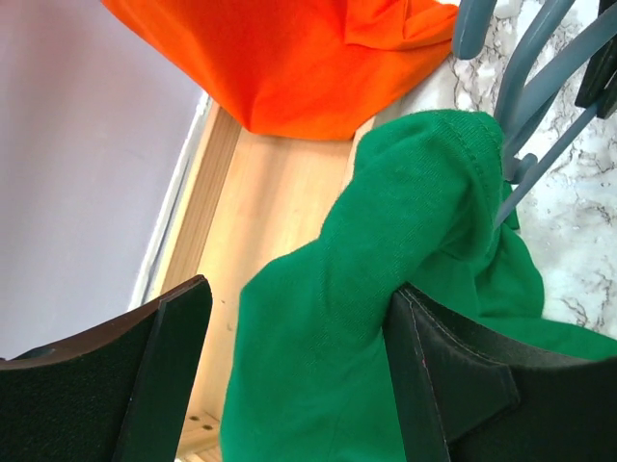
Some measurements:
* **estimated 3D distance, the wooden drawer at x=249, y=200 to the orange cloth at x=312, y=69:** 0.18 meters
